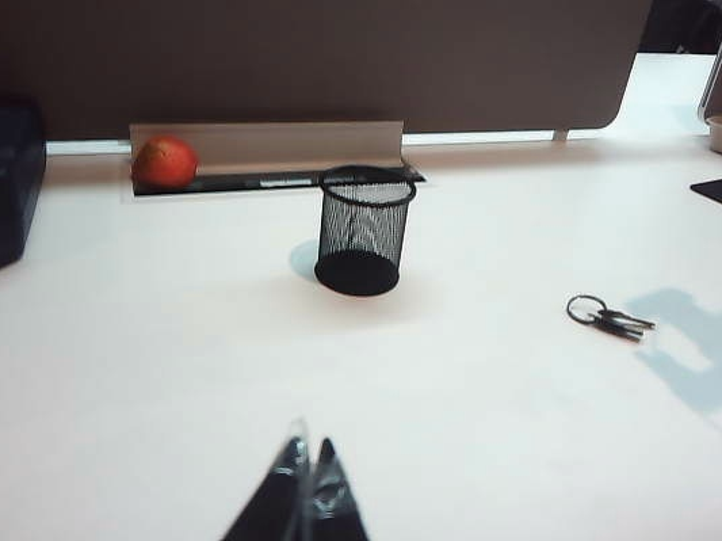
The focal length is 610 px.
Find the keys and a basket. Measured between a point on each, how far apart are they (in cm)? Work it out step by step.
Keys: at (607, 317), depth ≈ 57.2 cm
Basket: at (366, 231), depth ≈ 54.7 cm
Difference across the image ≈ 23.8 cm
Depth difference = 57.2 - 54.7 = 2.5 cm
Distance = sqrt(difference across the image^2 + depth difference^2) = sqrt(23.8^2 + 2.5^2) = 23.9 cm
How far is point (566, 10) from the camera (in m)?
0.924
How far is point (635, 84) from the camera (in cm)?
152.5
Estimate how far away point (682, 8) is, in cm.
259.6
